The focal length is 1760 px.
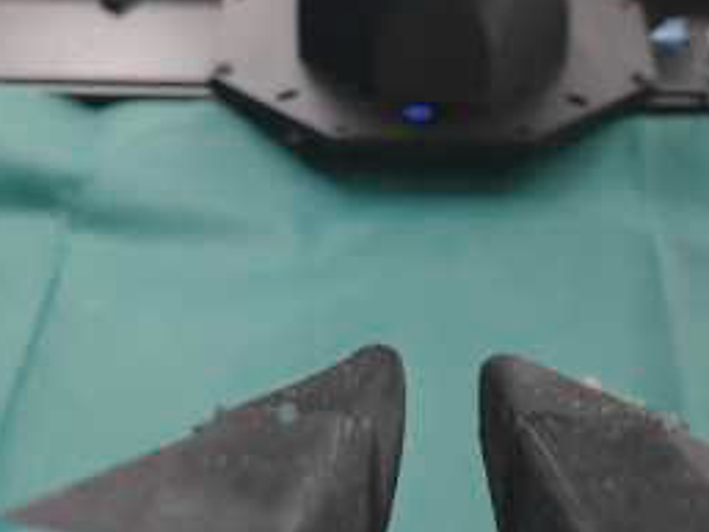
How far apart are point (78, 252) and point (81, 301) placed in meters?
0.034

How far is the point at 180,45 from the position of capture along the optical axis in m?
0.862

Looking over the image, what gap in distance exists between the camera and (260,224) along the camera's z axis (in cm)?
70.4

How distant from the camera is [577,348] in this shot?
634 mm

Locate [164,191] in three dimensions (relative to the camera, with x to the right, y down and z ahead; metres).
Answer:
(-0.078, -0.030, 0.719)

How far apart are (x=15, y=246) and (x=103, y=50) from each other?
189 millimetres

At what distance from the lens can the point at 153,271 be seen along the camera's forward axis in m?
0.677

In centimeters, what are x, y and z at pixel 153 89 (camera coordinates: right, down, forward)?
(-9.1, -8.0, 79.6)

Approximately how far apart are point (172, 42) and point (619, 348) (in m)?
0.325

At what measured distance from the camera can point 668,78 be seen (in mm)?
814

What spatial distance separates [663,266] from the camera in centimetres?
67.6

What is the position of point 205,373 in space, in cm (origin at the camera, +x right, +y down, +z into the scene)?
(-5.3, 3.8, 62.3)

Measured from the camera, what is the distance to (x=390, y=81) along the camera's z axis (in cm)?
75.5

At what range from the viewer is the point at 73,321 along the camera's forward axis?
0.650 metres

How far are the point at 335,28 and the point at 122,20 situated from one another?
0.544 ft

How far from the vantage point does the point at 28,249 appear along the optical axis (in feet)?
2.267

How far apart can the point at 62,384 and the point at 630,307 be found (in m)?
0.211

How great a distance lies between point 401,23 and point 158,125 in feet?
0.376
